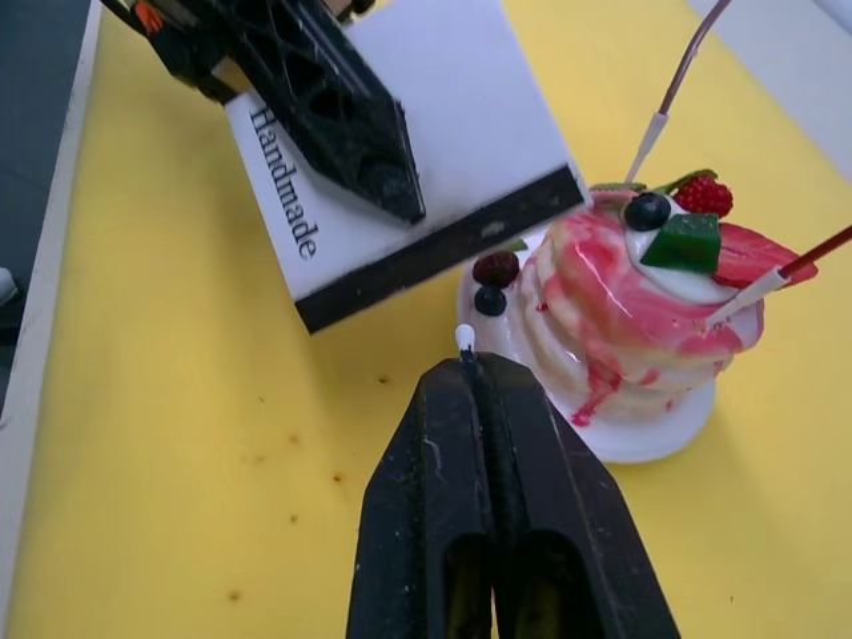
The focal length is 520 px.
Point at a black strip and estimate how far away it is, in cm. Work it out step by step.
Location: (554, 193)
Opposite edges: (302, 319), (576, 183)
Span in the image = sqrt((576 - 302)^2 + (319 - 183)^2) = 306 px
Actual span ≈ 8.2 cm
Distance = focal length * actual span / span in the image = 520 * 8.2 / 306 = 13.9 cm
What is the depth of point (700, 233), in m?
0.168
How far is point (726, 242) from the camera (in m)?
0.181
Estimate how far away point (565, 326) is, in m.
0.194
